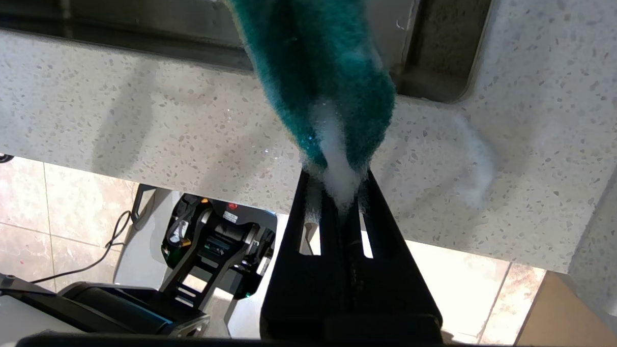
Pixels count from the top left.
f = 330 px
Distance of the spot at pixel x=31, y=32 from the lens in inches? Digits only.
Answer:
9.9
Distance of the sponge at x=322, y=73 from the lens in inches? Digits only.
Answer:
3.4
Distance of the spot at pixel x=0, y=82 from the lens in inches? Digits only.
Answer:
10.1
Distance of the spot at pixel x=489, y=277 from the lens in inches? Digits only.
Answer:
45.4
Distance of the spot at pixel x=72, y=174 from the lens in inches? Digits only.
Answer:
52.0
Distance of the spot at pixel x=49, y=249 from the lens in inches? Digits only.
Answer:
57.0
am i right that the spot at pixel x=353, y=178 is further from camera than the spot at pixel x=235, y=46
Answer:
no
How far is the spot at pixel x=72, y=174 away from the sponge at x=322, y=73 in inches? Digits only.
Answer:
61.9
